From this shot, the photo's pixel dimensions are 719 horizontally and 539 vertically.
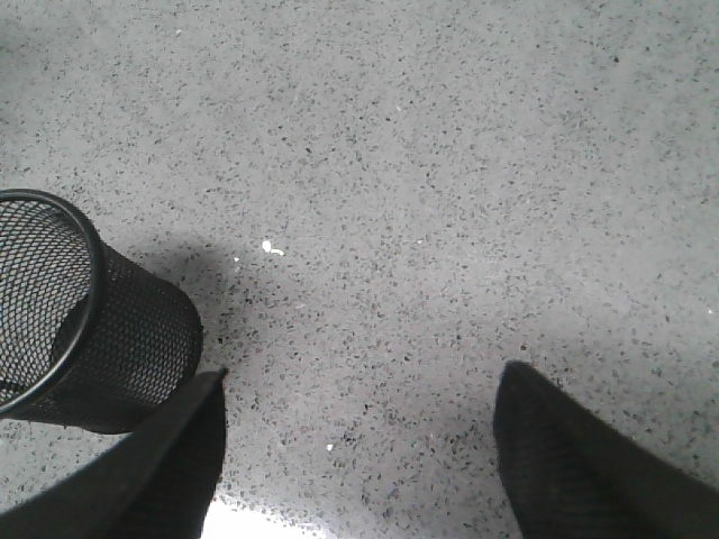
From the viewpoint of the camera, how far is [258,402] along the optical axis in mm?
271

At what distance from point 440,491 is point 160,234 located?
0.661ft

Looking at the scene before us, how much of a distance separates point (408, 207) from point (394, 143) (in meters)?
0.042

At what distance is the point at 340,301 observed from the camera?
285mm

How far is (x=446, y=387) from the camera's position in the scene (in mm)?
262

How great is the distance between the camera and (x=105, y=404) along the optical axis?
9.06 inches

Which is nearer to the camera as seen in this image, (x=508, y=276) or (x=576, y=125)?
(x=508, y=276)

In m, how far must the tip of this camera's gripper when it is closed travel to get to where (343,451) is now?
0.153

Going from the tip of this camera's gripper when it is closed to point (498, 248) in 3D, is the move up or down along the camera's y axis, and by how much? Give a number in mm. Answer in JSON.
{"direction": "up", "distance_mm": 36}

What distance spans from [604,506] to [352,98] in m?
0.294

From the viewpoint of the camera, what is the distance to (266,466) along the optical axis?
260mm

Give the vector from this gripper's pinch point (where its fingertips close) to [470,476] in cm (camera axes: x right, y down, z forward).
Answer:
(4.7, 6.6, 13.0)

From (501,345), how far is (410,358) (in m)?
0.044

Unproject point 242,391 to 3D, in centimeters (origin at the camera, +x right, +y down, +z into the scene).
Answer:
(-6.1, 6.7, 27.4)

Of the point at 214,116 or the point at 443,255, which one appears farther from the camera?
the point at 214,116

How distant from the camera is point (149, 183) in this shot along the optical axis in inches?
12.86

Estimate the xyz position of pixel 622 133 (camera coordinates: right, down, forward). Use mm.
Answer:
(140, -68, 300)

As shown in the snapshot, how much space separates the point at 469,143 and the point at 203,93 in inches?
6.62

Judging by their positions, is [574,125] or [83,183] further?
[83,183]

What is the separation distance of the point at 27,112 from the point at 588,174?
1.136 ft

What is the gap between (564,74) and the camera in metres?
0.319

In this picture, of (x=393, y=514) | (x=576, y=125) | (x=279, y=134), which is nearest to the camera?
(x=393, y=514)

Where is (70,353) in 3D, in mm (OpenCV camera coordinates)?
(-100, 32, 189)

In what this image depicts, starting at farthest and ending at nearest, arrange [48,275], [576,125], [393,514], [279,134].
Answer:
[279,134], [576,125], [48,275], [393,514]

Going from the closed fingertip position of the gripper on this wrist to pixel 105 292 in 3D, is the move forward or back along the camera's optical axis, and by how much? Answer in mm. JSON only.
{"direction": "forward", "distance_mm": 83}

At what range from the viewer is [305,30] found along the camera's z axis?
1.169ft

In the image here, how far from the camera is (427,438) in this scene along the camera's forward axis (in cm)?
25.5
